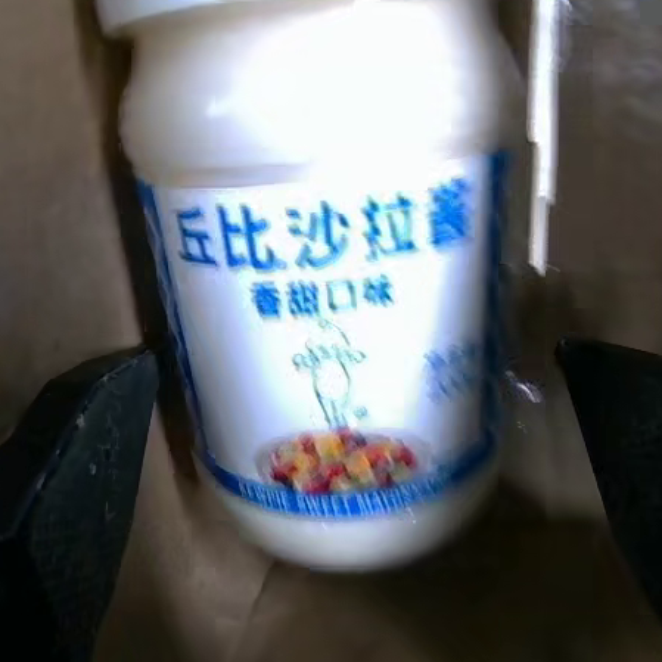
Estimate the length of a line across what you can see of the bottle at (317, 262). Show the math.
True size ≈ 5.2 cm
Edge pixels: (158, 262), (497, 262)
Size in the image = 497 - 158 = 339 px
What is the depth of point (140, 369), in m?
0.081
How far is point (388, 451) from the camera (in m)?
0.091
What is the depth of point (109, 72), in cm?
9.1
